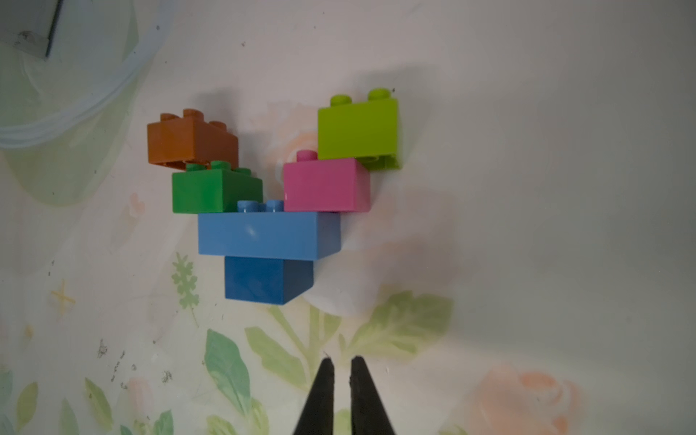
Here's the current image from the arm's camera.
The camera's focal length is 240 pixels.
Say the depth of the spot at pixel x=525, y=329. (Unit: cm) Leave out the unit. 11.2
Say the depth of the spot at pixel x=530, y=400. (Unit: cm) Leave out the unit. 11.3
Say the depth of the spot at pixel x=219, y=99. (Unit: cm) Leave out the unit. 15.6
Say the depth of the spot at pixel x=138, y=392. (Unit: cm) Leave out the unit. 19.2
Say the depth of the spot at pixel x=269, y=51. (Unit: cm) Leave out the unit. 14.4
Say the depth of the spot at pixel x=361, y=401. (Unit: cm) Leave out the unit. 7.0
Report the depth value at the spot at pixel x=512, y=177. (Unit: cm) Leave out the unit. 11.1
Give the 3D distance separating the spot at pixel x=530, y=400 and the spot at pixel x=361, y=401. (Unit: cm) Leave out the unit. 9.7
